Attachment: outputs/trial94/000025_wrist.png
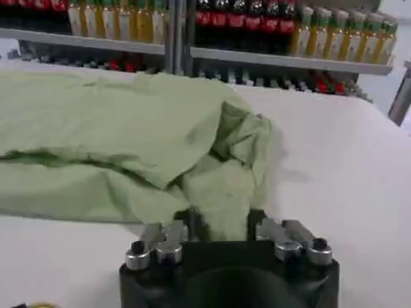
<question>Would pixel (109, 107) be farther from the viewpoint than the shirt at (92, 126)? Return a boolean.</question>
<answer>True</answer>
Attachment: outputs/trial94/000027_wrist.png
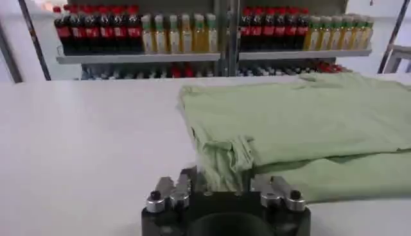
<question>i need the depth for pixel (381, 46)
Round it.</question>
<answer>202cm.</answer>
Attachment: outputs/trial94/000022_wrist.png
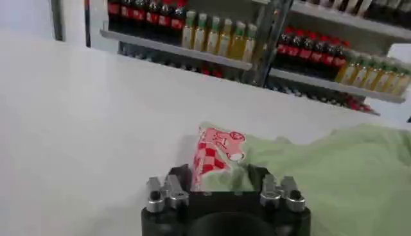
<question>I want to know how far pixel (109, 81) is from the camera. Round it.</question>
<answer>40cm.</answer>
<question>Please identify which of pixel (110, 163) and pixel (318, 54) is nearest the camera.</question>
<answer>Pixel (110, 163).</answer>
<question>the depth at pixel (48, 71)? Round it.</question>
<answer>38cm.</answer>
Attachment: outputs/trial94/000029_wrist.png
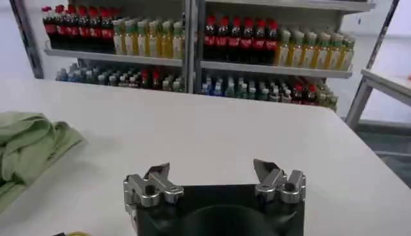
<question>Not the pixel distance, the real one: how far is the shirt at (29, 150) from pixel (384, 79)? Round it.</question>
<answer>126cm.</answer>
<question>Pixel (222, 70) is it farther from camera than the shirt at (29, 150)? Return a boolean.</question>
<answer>True</answer>
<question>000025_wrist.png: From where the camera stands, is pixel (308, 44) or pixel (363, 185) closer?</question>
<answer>Pixel (363, 185).</answer>
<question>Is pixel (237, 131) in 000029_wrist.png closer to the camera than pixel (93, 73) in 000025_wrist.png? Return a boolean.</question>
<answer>True</answer>
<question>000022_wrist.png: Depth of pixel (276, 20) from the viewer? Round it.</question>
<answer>106cm.</answer>
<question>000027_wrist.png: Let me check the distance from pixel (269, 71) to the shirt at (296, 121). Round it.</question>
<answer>113cm.</answer>
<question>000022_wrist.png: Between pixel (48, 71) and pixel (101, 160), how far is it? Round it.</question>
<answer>27cm.</answer>
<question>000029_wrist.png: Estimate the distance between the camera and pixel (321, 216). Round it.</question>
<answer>28cm.</answer>
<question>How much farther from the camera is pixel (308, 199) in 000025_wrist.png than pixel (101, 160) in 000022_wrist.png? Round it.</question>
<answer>5cm.</answer>
